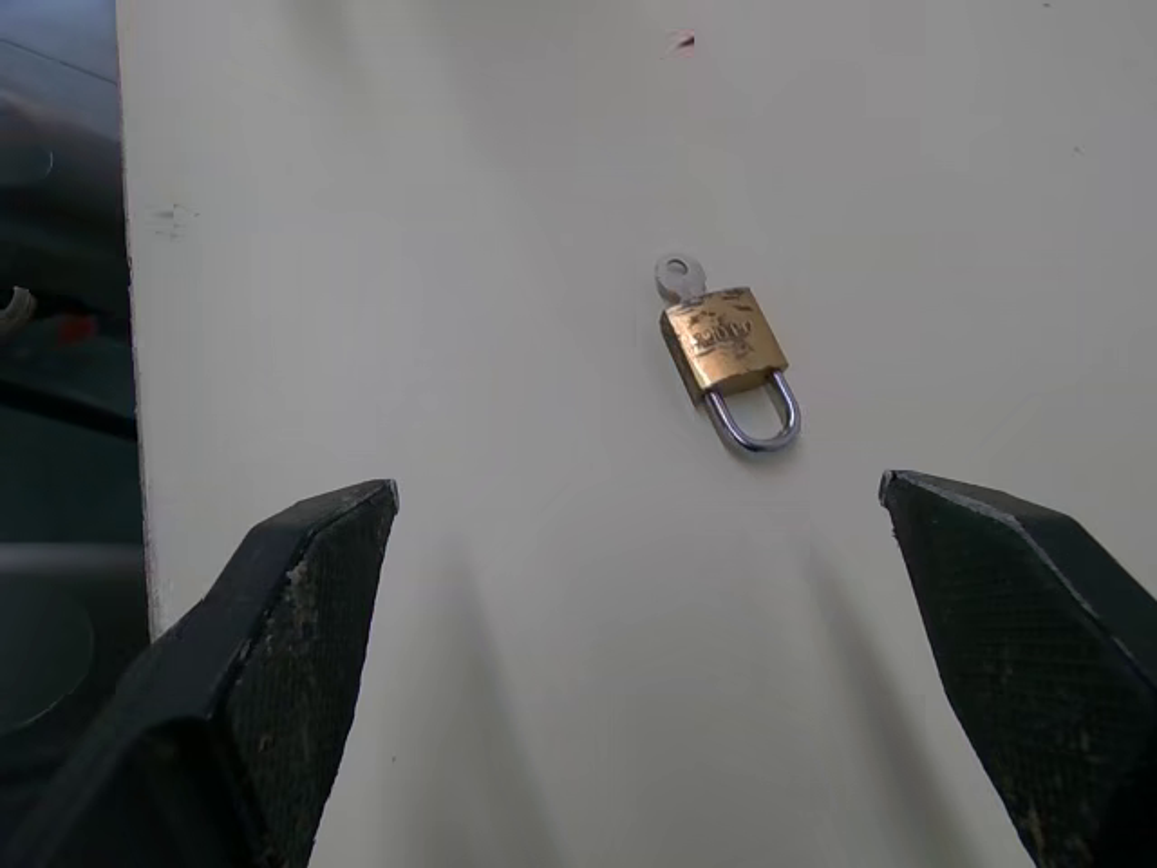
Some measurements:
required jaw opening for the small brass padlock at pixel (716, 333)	1.0 in
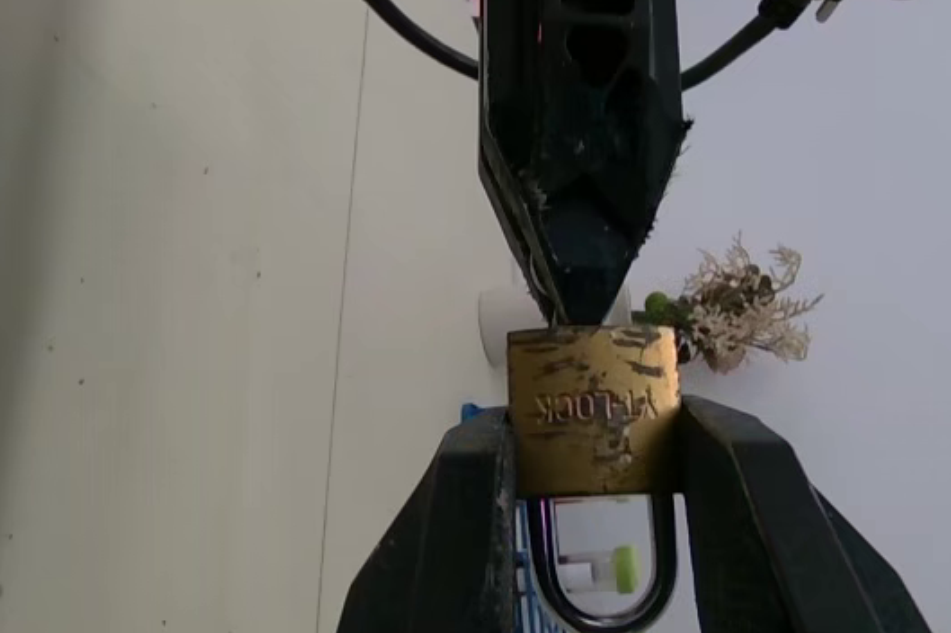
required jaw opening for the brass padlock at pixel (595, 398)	0.9 in
